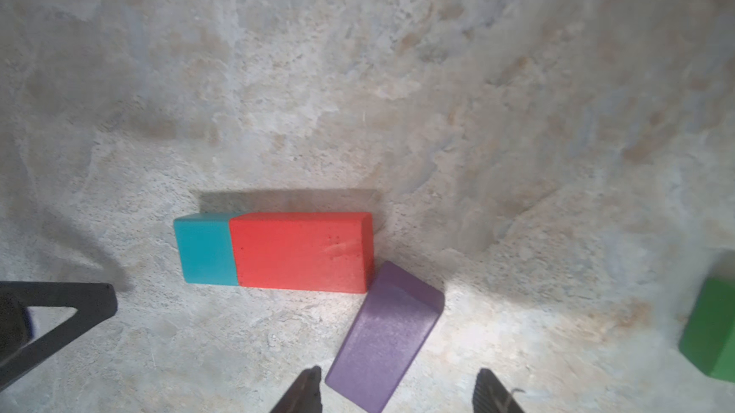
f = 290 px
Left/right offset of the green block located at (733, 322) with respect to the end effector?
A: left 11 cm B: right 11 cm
B
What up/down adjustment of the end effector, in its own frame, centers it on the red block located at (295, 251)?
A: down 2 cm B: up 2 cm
B
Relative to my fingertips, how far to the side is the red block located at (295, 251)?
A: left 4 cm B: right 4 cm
A
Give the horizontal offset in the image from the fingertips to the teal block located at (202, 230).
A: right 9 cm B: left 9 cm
B
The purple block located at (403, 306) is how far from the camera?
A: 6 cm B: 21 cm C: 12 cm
C
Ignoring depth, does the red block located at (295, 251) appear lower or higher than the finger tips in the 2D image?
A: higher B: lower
A
